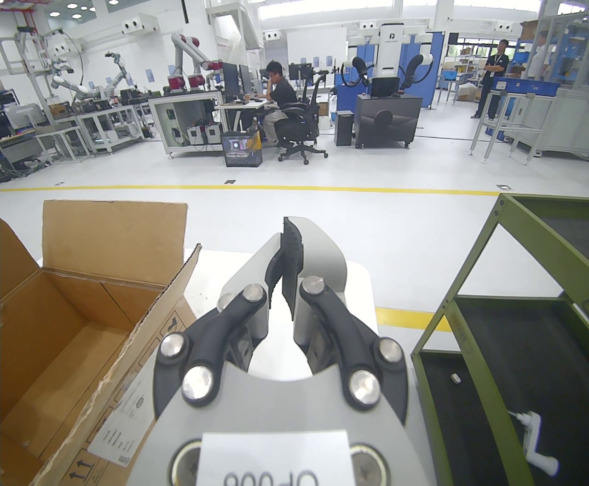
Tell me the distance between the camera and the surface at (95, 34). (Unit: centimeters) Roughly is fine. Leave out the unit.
459
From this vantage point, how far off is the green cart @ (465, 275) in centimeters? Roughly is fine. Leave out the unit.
54
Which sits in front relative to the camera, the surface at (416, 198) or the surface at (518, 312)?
surface at (518, 312)
